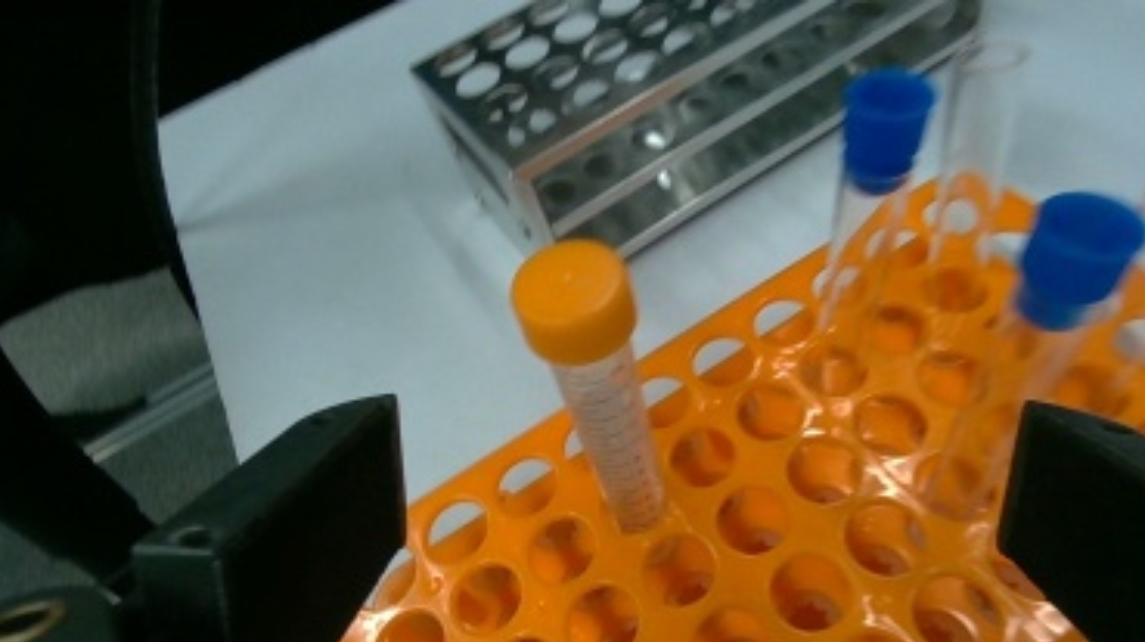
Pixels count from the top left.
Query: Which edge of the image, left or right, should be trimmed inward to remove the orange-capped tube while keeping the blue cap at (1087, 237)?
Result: left
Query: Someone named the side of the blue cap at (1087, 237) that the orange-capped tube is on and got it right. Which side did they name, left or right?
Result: left
